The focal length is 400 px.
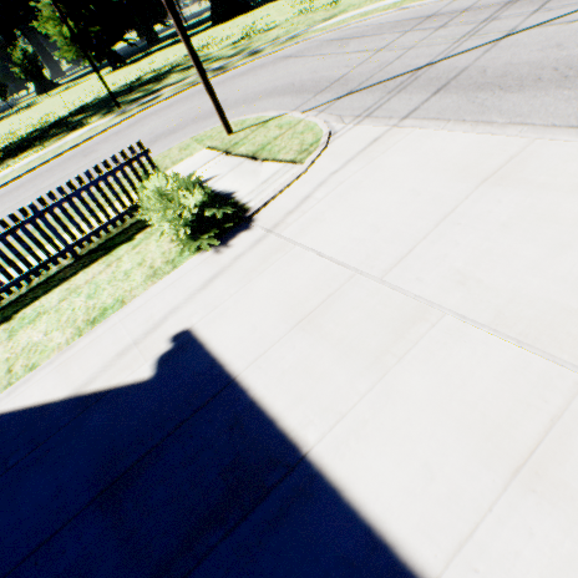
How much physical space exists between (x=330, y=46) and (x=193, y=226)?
1211 centimetres

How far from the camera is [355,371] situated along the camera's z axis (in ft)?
12.1

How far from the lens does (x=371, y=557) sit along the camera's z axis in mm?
2564

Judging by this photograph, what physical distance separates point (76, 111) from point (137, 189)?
26740 mm

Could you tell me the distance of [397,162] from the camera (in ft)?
20.7

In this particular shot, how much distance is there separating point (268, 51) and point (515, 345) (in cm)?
1945

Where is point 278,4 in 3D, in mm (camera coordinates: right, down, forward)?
(-903, -26839, 37948)

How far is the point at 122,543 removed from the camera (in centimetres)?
332

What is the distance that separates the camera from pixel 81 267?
7971 millimetres

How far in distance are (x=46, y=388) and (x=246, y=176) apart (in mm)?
5047

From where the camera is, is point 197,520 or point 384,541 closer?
point 384,541

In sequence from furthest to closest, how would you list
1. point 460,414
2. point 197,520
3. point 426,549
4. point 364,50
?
1. point 364,50
2. point 197,520
3. point 460,414
4. point 426,549

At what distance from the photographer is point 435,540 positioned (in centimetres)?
250

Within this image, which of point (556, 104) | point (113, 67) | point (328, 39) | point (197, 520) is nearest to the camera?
point (197, 520)

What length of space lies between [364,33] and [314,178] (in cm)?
1107

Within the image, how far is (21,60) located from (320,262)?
64961mm

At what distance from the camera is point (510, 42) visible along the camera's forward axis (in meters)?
8.54

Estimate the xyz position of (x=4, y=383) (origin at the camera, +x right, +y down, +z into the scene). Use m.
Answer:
(-4.02, 1.34, 5.86)

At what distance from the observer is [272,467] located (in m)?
3.30

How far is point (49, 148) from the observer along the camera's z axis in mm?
20300

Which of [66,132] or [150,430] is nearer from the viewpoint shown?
[150,430]

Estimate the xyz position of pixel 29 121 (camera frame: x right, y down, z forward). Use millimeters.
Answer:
(-23600, -15292, 37838)

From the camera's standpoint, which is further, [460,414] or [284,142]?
[284,142]
